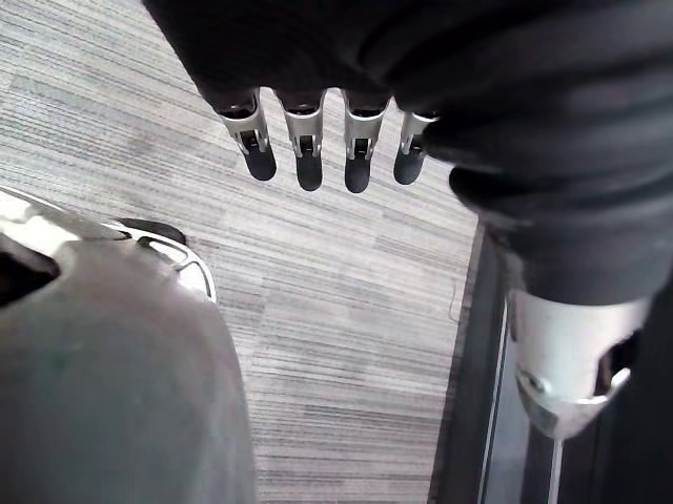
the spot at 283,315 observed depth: 24.0 inches
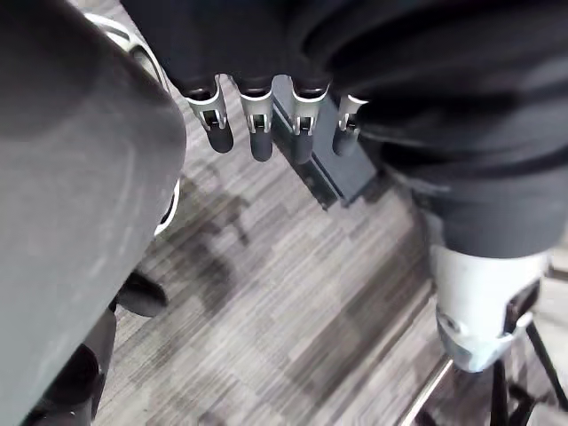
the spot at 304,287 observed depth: 27.7 inches
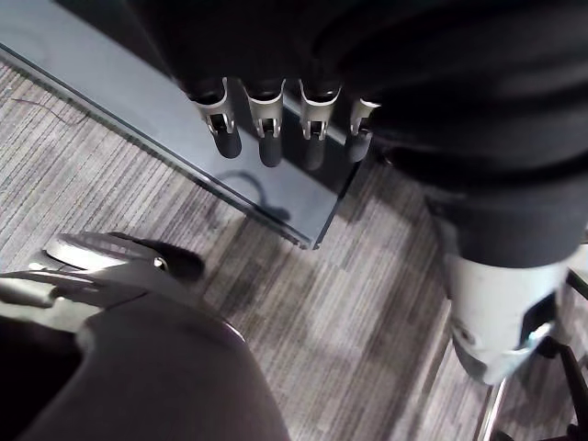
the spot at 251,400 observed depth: 4.9 inches
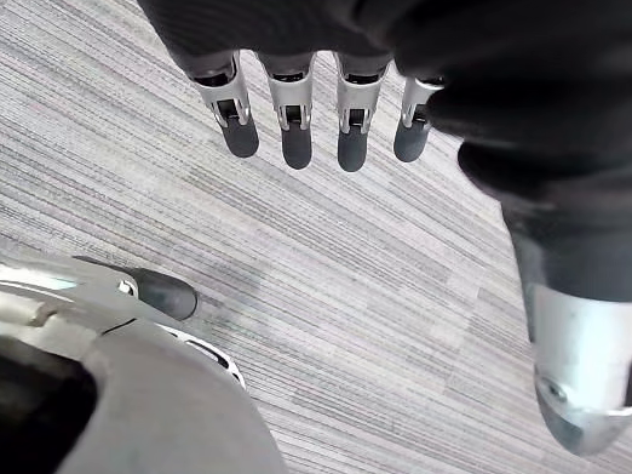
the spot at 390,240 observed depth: 26.1 inches
